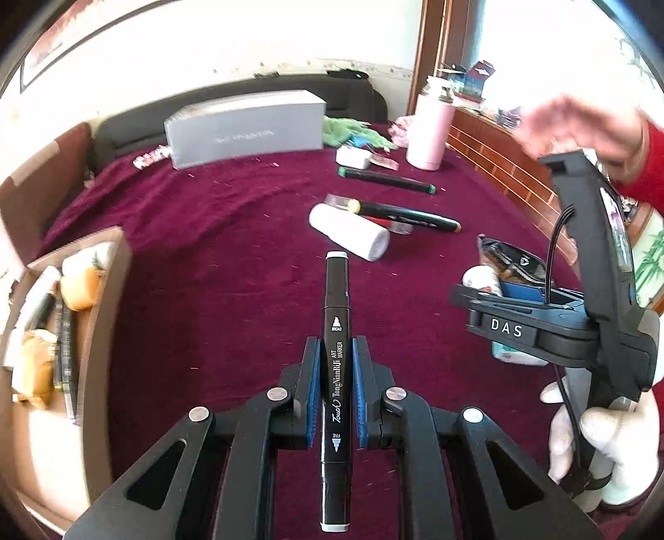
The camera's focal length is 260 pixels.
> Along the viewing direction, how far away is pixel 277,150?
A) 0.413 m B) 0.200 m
A
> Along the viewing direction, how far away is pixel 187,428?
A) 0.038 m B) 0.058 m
B
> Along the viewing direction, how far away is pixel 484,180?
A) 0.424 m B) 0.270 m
A
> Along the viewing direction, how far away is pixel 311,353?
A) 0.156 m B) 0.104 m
B
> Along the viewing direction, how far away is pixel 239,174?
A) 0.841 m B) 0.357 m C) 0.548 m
B
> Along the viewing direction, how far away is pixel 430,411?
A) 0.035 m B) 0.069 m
B
